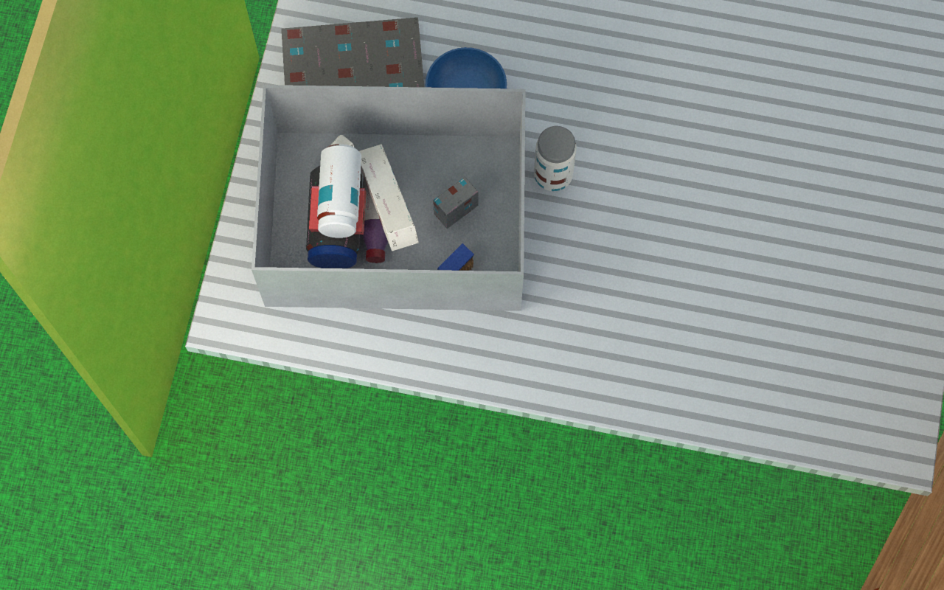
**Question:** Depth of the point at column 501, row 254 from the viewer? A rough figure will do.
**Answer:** 2.7 m

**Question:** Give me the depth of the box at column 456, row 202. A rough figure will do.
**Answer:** 2.7 m

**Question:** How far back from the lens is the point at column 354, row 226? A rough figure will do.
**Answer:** 2.6 m

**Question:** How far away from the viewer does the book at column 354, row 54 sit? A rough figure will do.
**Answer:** 2.8 m

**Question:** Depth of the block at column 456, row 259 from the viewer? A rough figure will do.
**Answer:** 2.7 m

